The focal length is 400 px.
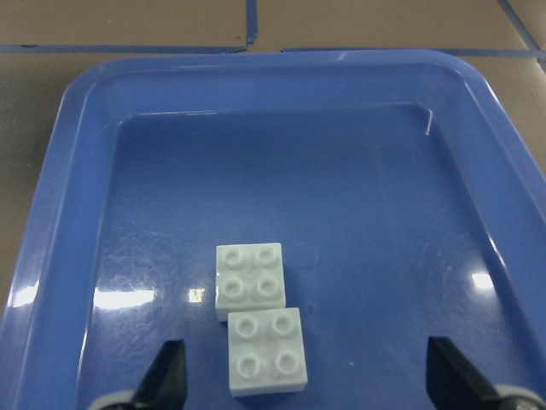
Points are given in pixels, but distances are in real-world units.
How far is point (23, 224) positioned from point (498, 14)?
420 mm

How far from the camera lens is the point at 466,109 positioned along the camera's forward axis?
0.837 ft

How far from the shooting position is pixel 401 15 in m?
0.355

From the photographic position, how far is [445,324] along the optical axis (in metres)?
0.198

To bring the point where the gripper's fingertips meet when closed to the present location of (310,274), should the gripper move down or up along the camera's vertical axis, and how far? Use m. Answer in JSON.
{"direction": "up", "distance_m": 0.021}

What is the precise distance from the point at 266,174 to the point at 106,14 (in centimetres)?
22.1

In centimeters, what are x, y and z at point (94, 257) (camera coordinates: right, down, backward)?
(-9.5, 2.8, -21.0)

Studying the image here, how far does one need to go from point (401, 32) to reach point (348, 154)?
0.505 feet

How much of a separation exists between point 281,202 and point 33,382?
0.146m

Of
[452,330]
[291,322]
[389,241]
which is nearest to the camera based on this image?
[291,322]

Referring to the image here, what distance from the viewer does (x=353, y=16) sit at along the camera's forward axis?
352 millimetres

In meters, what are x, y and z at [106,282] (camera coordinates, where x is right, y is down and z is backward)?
(-0.087, 0.040, -0.204)

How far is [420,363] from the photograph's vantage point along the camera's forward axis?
0.187m

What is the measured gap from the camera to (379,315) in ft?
0.654

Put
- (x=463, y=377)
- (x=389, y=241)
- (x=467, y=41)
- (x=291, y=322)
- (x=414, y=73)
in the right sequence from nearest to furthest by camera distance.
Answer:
1. (x=463, y=377)
2. (x=291, y=322)
3. (x=389, y=241)
4. (x=414, y=73)
5. (x=467, y=41)

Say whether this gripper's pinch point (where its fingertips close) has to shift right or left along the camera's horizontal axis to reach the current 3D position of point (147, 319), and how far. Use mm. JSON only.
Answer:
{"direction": "left", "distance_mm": 74}

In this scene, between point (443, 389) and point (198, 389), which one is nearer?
point (443, 389)

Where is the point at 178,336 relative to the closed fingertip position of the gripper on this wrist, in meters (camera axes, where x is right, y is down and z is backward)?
(-0.058, 0.005, -0.030)

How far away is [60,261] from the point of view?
0.186 m

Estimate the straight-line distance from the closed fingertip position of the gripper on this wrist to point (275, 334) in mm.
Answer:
17

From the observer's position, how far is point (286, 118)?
0.904 feet

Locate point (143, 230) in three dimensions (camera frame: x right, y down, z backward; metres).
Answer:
(-0.073, 0.014, -0.222)

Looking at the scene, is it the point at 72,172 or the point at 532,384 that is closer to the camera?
the point at 532,384

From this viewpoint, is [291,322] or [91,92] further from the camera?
[91,92]

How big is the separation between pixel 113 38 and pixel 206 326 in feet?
0.827

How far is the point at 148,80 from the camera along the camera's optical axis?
0.844ft

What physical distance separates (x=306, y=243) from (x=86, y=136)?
141 millimetres
